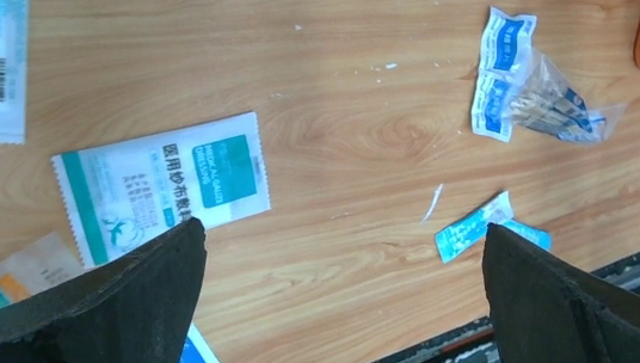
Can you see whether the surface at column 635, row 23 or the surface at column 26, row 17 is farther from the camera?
The surface at column 635, row 23 is further away.

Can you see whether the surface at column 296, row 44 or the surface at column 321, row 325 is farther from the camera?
The surface at column 321, row 325 is further away.

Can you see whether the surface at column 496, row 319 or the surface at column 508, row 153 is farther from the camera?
The surface at column 508, row 153 is further away.

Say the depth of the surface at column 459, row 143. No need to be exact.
It's about 37 cm away.

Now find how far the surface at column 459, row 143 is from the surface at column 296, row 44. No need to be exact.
approx 15 cm

